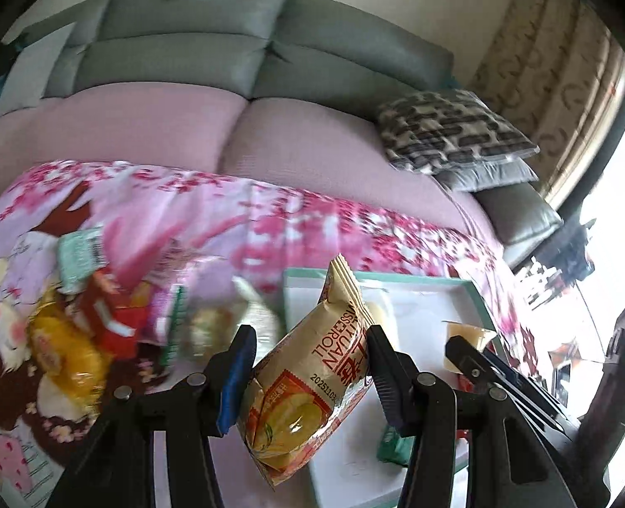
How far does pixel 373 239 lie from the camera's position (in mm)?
359

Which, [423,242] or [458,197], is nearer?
[423,242]

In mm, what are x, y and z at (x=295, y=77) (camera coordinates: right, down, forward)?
(-54, -611, 731)

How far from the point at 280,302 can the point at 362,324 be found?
15.2cm

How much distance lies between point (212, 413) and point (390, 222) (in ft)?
1.302

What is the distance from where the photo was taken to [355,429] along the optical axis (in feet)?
0.598

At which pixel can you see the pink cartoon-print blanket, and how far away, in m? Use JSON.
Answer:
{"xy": [193, 212], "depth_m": 0.283}

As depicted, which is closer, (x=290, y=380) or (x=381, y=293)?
(x=290, y=380)

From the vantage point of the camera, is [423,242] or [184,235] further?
[423,242]

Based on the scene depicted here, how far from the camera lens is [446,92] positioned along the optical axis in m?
0.587

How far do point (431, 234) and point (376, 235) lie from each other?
139 millimetres

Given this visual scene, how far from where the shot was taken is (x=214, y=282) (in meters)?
0.236

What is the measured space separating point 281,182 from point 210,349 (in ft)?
0.992

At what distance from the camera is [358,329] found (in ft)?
0.341

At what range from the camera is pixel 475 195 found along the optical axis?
2.215 feet

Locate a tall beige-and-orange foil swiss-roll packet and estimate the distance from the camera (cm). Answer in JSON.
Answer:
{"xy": [309, 399], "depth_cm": 8.4}

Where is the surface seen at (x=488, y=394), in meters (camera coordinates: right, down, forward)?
(0.060, 0.046, 0.061)

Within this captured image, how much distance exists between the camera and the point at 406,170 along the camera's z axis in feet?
1.828

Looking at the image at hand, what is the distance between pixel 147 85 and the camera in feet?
1.816
